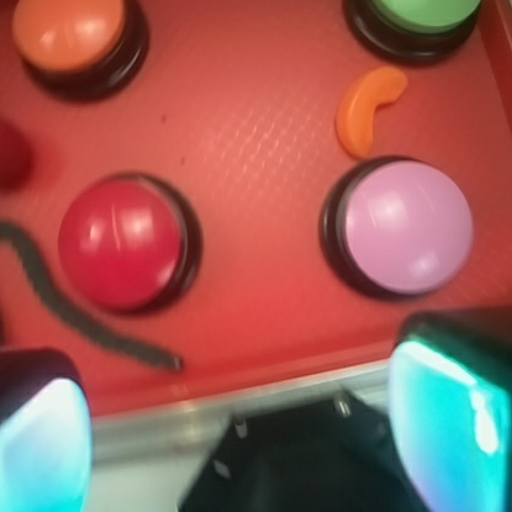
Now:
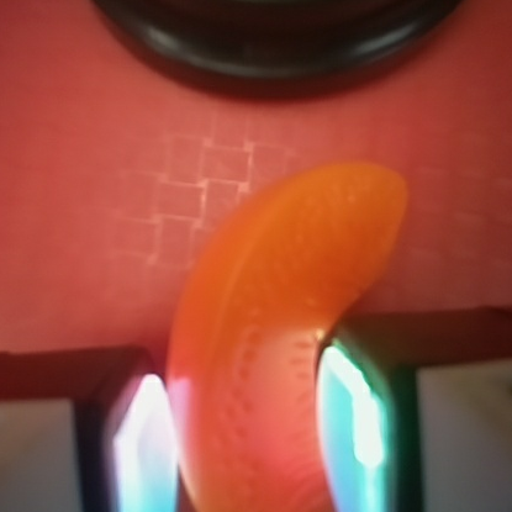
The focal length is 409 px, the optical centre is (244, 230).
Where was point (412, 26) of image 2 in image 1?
[433, 53]
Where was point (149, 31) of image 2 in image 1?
[359, 23]
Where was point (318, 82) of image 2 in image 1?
[397, 57]
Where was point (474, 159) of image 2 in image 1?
[432, 101]
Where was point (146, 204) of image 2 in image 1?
[332, 71]
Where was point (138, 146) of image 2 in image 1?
[337, 53]
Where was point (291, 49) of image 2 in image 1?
[394, 45]
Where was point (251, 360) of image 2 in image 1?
[350, 115]
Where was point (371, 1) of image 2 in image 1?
[420, 41]
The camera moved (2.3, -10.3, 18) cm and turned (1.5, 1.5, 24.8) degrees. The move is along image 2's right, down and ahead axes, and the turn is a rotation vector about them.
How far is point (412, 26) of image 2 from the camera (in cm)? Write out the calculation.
Match in image 1: (433, 53)
Lens distortion: too large to triangulate
Depth by eye ≈ 7.1 cm
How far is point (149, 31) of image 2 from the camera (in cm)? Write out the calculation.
Match in image 1: (359, 23)
Lens distortion: too large to triangulate
Depth by eye ≈ 7.3 cm
